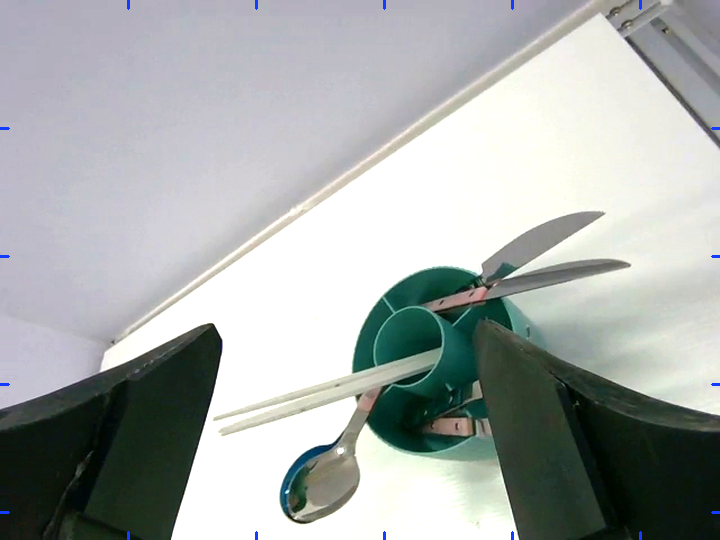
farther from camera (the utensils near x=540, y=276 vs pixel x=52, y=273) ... Pixel x=52, y=273.
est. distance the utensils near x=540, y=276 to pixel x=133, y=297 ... 88.4 centimeters.
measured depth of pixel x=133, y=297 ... 92.6 centimeters.
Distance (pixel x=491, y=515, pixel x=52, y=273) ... 87.3 centimeters.
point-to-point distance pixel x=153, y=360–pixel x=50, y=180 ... 71.1 centimeters.
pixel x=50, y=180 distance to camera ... 65.9 centimeters.
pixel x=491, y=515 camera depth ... 35.2 centimeters.
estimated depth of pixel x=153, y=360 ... 10.7 centimeters.
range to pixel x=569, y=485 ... 8.2 centimeters.
